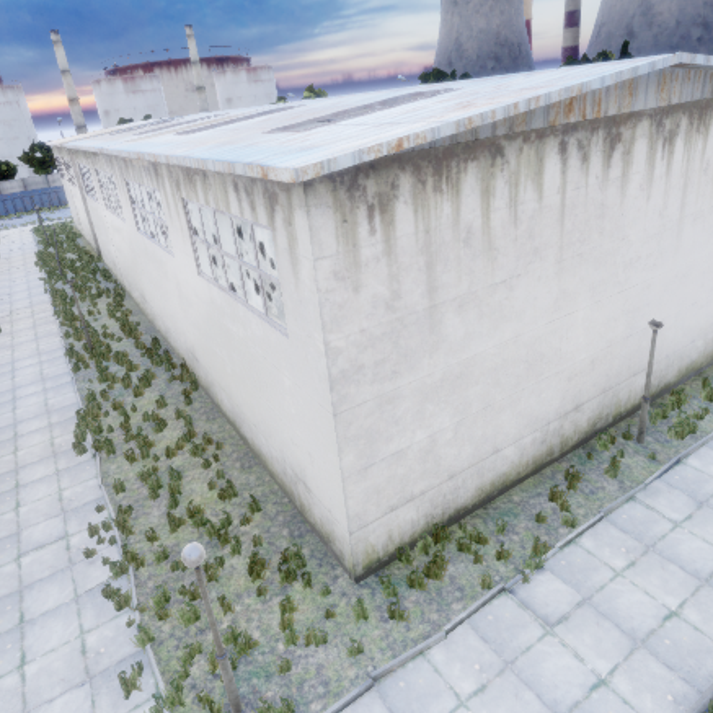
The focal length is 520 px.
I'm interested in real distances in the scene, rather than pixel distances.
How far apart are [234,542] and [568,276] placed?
9.39 metres

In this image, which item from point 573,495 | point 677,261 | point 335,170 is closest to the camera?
point 335,170

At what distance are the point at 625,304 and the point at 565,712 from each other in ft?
28.4

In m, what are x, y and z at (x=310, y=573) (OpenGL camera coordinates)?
(-0.93, -4.27, -10.80)

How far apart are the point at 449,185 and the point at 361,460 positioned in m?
5.10

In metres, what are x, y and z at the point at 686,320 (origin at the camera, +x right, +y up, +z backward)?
(9.19, 1.07, -14.85)

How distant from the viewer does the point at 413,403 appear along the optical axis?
994 centimetres

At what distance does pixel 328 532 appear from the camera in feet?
36.6

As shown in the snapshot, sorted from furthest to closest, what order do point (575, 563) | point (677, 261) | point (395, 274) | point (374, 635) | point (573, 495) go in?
point (677, 261)
point (573, 495)
point (575, 563)
point (374, 635)
point (395, 274)

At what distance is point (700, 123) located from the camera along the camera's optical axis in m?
12.1

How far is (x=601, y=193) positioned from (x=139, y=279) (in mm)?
19634

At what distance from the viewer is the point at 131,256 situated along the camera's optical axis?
925 inches

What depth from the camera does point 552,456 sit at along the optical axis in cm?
1326

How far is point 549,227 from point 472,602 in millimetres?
7339

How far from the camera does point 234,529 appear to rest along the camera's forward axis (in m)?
12.4

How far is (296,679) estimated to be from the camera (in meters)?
9.23

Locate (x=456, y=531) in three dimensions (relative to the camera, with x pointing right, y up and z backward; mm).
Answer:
(2137, -3725, -11757)

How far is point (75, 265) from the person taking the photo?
3621 cm

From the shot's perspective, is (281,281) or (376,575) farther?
(376,575)

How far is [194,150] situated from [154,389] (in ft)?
33.7

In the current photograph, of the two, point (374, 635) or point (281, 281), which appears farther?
point (374, 635)

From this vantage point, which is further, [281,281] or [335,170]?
[281,281]

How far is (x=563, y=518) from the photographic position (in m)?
11.6
